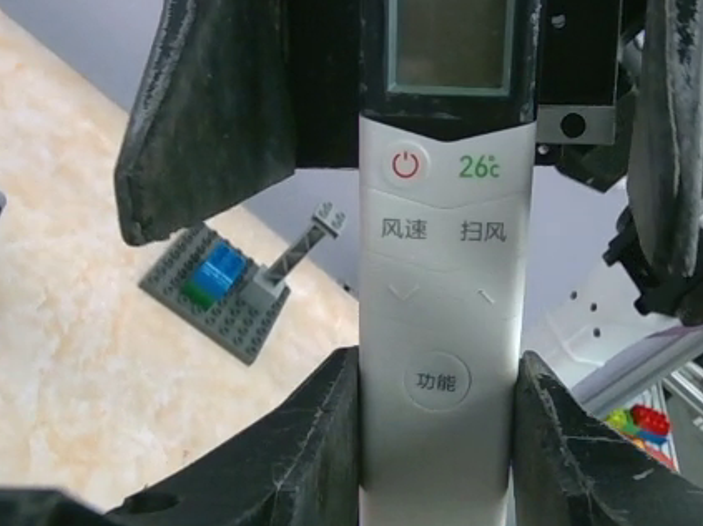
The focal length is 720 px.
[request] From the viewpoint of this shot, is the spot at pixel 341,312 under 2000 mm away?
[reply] yes
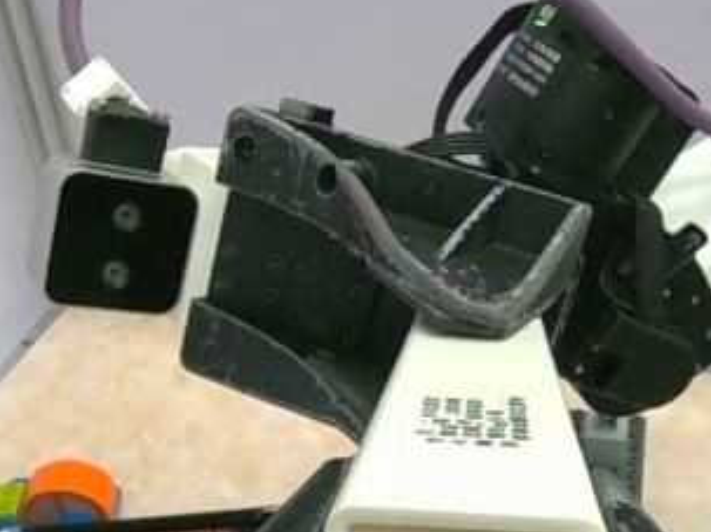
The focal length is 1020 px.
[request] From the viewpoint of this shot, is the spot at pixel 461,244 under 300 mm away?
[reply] yes
